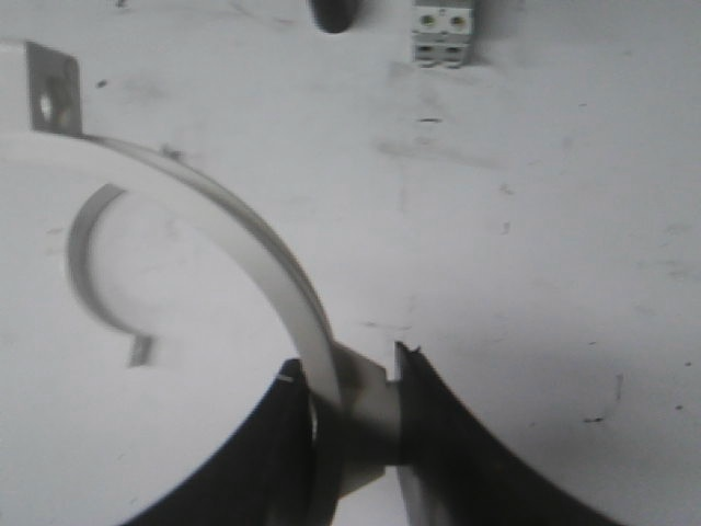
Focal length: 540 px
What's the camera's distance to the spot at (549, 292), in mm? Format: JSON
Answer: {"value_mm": 343}
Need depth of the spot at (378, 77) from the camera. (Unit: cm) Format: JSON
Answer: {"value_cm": 37.6}
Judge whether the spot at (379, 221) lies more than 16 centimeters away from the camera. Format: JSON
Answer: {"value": true}
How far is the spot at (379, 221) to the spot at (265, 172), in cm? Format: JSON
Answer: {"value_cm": 8.7}
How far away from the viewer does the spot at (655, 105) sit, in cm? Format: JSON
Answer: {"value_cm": 35.5}
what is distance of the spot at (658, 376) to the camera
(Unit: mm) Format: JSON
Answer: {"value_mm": 330}
